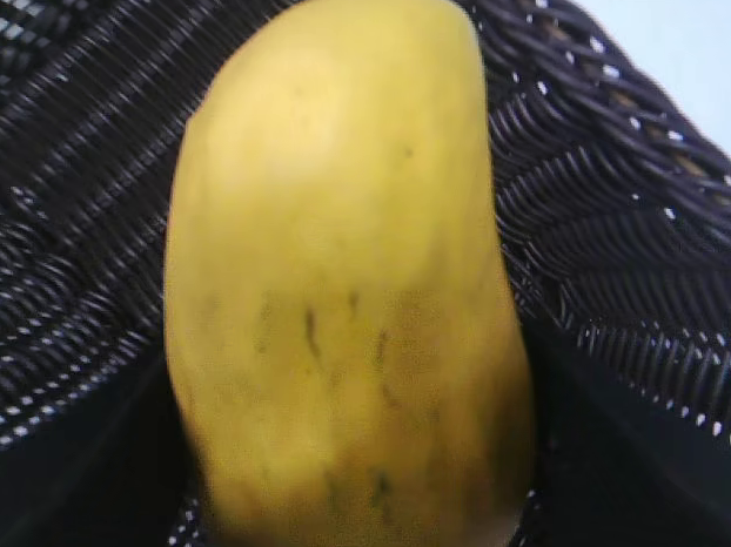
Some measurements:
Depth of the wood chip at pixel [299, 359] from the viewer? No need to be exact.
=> no wood chip in this image
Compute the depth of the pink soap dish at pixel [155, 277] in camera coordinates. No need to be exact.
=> not in the image
